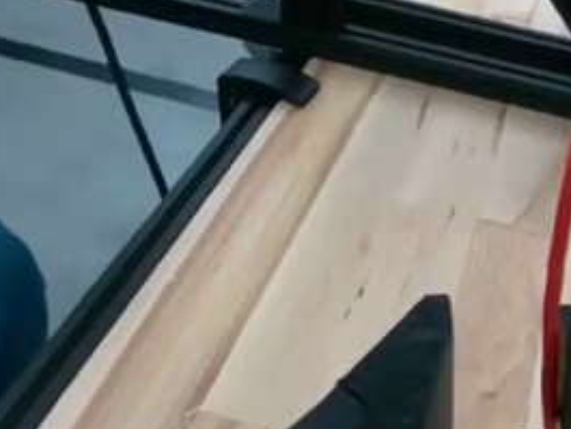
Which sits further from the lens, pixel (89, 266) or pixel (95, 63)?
pixel (95, 63)
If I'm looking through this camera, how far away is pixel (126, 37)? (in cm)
approximately 192 cm
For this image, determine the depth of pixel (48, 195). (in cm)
approximately 150 cm
